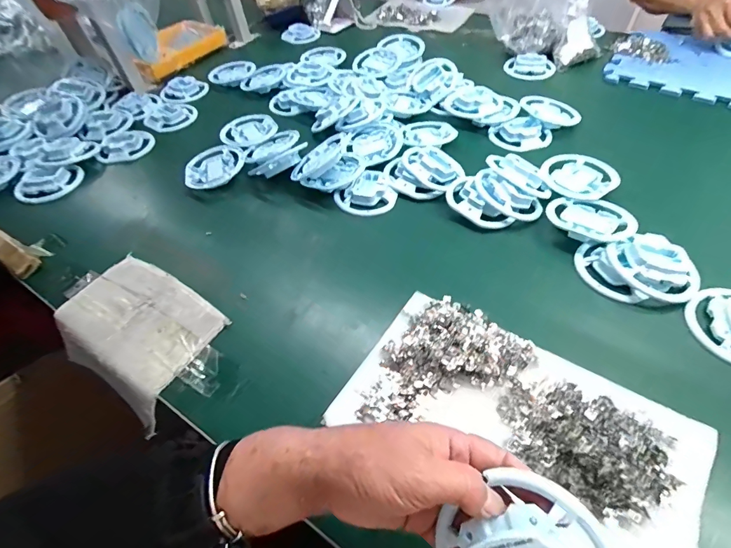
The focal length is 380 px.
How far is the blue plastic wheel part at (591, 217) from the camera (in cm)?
50.4
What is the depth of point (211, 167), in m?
0.621
